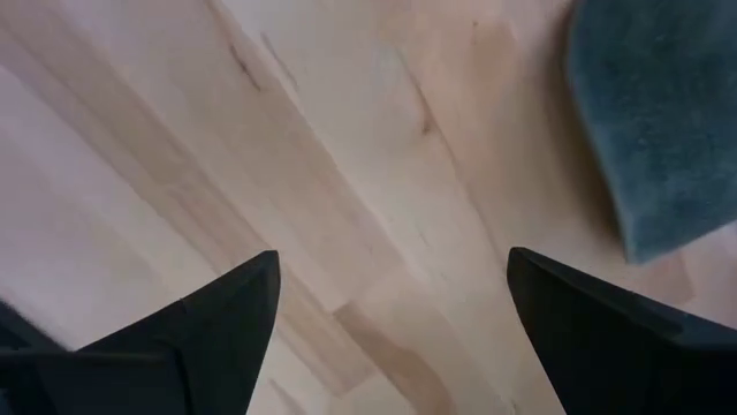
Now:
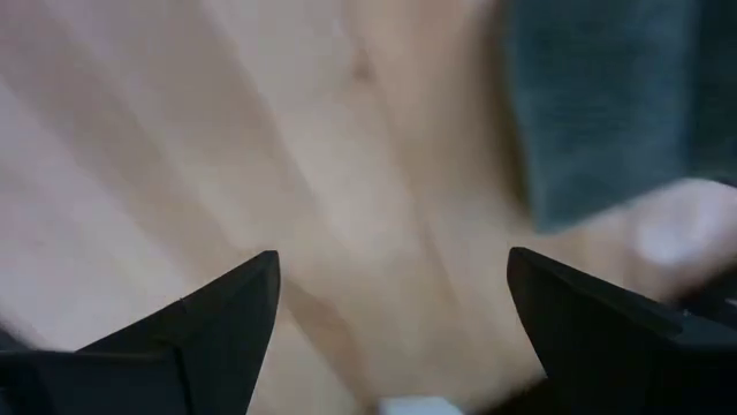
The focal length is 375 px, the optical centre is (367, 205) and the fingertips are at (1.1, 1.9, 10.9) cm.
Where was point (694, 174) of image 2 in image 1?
out of view
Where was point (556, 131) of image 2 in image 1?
[641, 160]
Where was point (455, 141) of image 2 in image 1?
[528, 178]
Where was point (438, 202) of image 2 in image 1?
[517, 239]
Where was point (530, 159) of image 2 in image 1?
[615, 191]
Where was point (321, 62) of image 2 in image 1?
[388, 124]
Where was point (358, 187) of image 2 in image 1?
[433, 231]
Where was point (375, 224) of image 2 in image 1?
[453, 265]
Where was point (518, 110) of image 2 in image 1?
[596, 142]
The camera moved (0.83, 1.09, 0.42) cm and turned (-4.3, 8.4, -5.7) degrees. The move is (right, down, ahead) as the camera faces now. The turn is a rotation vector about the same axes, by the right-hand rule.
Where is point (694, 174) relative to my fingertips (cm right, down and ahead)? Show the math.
Match in image 1: out of view, so can't triangulate
Depth ≈ 18.8 cm
Right of the camera ≈ 16.7 cm
Down from the camera ≈ -1.6 cm
Offset = (right, down, depth) − fingertips = (16.7, -1.6, 18.8) − (1.1, 1.9, 10.9) = (15.6, -3.5, 7.9) cm
Would closing now pinch that exact spot? no
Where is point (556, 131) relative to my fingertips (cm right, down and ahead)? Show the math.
Match in image 1: (641, 160)
Lens distortion: small
Without the rotation = (641, 160) rotated by (4.3, -8.4, 5.7) degrees = (570, 159)
Parallax in y = 159 − 131 = 28 px
Pixels from centre = 159 − 205 = -46 px
Depth = (focal length × move down − pixels from centre × move ahead) / parallax = (375 × 1.09 − (-46) × 0.42) / 28 = (408.75 − (-19.32)) / 28 = 428.07 / 28 = 15.3 cm
Right of the camera = (x − centre x) × depth / focal length = (556 − 367) × 15.3 / 375 = 7.7 cm
Down from the camera = (y − centre y) × depth / focal length = (131 − 205) × 15.3 / 375 = -3.0 cm
Offset = (right, down, depth) − fingertips = (7.7, -3.0, 15.3) − (1.1, 1.9, 10.9) = (6.6, -4.9, 4.4) cm
Would closing now pinch that exact spot? no
